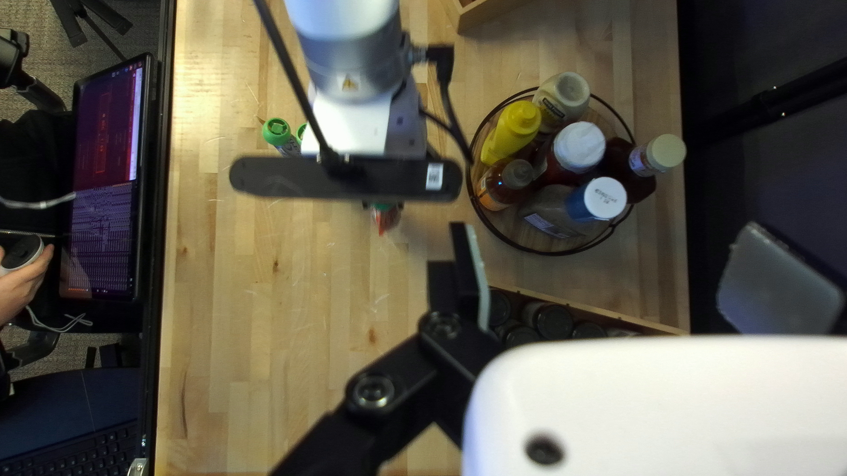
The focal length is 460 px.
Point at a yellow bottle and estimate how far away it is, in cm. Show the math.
Location: (519, 121)
Edges: (495, 125), (526, 144)
Span in the image = sqrt((526 - 495)^2 + (144 - 125)^2) = 36 px
Actual span: about 4.2 cm
Distance from the camera = focal length * actual span / span in the image = 460 * 4.2 / 36 = 53.7 cm
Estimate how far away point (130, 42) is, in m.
1.556
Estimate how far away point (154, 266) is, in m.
0.674
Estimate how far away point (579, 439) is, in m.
0.072
